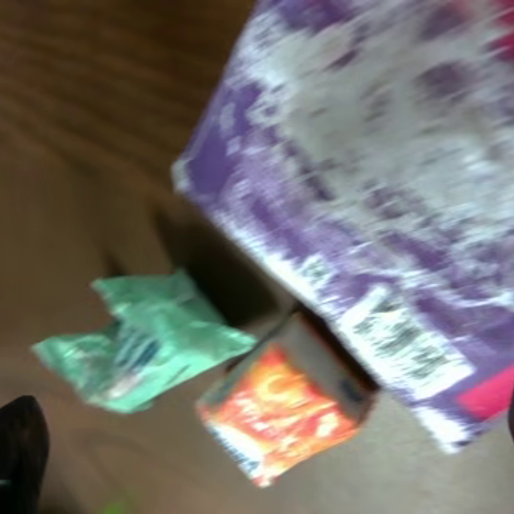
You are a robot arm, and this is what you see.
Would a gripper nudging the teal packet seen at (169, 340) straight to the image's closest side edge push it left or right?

left

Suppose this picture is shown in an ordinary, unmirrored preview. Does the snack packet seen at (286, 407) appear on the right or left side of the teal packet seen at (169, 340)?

right

